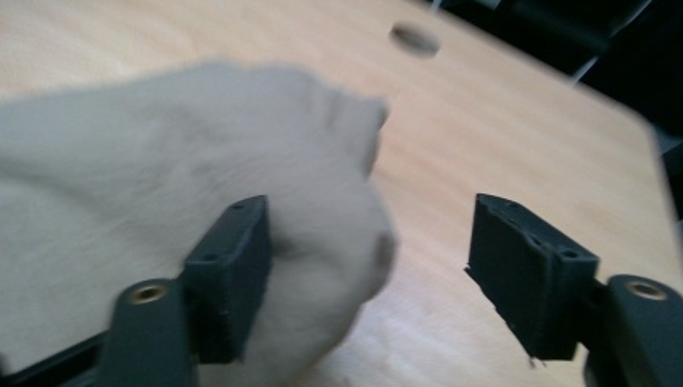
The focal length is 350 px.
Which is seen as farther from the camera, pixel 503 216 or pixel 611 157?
pixel 611 157

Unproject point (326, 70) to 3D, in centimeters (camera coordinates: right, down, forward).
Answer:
(-1.1, -9.3, 26.5)

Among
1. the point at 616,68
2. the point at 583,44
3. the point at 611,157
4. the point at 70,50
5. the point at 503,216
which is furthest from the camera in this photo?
the point at 616,68

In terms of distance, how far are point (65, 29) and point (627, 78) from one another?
2.200 m

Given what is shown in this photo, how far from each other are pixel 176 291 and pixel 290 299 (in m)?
0.042

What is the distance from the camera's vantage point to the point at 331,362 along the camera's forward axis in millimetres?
143

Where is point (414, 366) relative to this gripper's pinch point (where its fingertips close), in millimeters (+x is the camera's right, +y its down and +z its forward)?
(23, 69, 39)

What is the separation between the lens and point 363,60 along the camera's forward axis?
0.287m

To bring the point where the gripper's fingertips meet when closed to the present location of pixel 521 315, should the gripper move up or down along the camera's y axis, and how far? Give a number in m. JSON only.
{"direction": "down", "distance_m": 0.020}

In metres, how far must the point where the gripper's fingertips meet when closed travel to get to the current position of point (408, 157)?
0.128

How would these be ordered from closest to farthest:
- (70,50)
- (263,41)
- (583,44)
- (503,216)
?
(503,216)
(70,50)
(263,41)
(583,44)

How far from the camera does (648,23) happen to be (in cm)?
141.8

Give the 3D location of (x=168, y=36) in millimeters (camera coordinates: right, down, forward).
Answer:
(-118, -107, 237)

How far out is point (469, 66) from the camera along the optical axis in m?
0.333

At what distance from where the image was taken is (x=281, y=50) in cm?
26.4

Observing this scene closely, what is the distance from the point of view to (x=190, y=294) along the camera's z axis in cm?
6.4

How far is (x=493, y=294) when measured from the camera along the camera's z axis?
0.086 m

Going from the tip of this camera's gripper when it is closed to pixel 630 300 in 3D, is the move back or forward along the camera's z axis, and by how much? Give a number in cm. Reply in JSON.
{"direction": "back", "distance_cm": 5.4}

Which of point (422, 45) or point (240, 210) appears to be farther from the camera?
point (422, 45)

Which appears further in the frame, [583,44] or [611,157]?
[583,44]

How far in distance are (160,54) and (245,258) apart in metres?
0.206

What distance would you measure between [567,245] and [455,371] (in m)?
0.111

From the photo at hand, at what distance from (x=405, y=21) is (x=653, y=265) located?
29.1cm

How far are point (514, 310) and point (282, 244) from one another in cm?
6.5

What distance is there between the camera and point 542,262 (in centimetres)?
6.8

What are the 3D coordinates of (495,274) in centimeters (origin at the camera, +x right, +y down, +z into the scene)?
(3.8, 2.0, 8.5)

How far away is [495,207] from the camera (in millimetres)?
88
